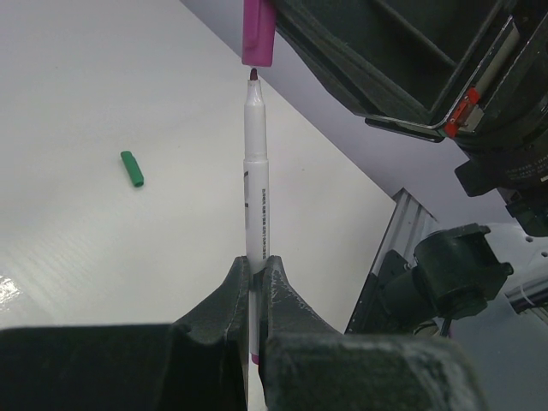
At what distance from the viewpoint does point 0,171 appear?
28.4 cm

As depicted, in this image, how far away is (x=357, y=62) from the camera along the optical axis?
0.117m

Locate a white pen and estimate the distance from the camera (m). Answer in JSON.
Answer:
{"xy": [257, 171], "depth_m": 0.125}

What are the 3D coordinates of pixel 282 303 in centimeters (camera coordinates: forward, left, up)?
(9.3, -0.1, -2.6)

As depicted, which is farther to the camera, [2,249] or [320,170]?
[320,170]

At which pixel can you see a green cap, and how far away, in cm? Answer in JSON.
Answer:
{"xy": [131, 169], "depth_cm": 34.8}

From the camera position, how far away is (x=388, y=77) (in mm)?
122

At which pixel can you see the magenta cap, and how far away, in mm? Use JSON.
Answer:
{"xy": [258, 34], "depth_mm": 109}

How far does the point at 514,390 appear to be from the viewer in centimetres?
48.3

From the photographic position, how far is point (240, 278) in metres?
0.116

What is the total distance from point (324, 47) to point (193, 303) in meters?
0.260

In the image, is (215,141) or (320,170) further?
(320,170)

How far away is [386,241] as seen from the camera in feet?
1.759

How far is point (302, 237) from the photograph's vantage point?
0.442 m

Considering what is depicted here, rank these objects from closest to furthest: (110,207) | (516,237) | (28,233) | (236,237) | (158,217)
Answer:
(28,233), (110,207), (158,217), (236,237), (516,237)

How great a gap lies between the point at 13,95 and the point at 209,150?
0.210m

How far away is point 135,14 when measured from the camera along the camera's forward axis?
20.85 inches

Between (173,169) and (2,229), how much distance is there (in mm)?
172

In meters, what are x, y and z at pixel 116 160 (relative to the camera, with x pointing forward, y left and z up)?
(0.354, 0.173, 0.051)

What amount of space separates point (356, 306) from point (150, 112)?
360mm
